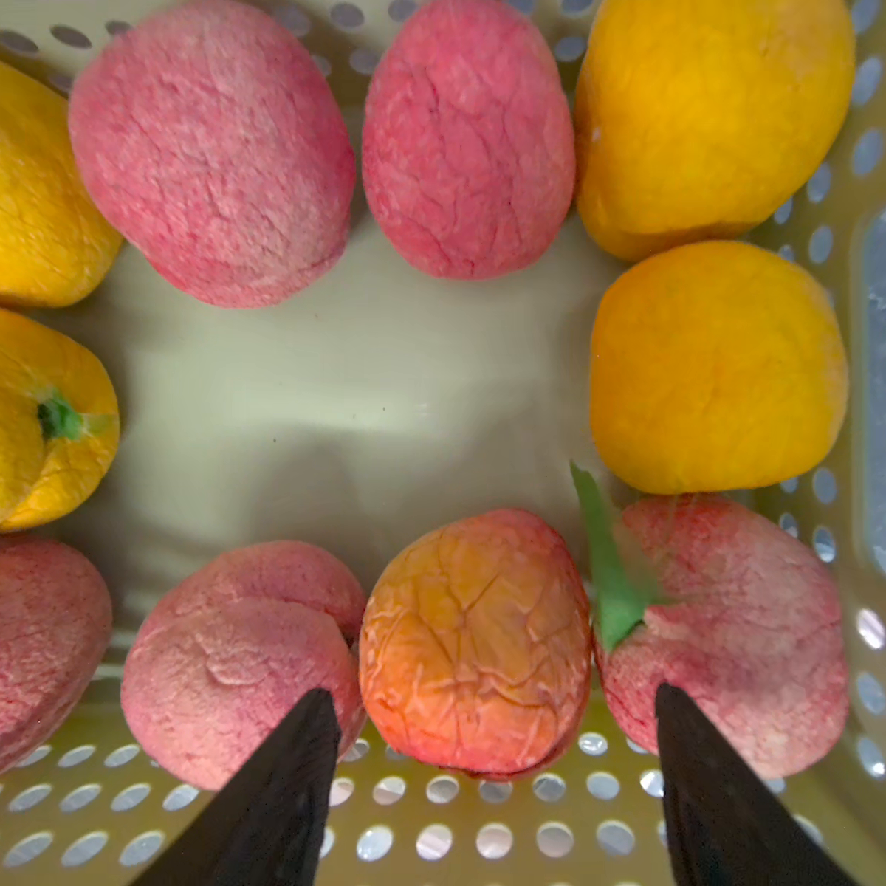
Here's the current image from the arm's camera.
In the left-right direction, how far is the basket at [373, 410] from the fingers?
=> 4.2 cm left
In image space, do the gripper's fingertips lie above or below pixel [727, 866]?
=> Above
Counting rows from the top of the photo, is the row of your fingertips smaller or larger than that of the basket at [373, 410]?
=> Larger
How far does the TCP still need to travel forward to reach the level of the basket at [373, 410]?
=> 9.1 cm
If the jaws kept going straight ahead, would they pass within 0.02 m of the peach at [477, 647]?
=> Yes
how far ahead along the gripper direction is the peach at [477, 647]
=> 2.1 cm
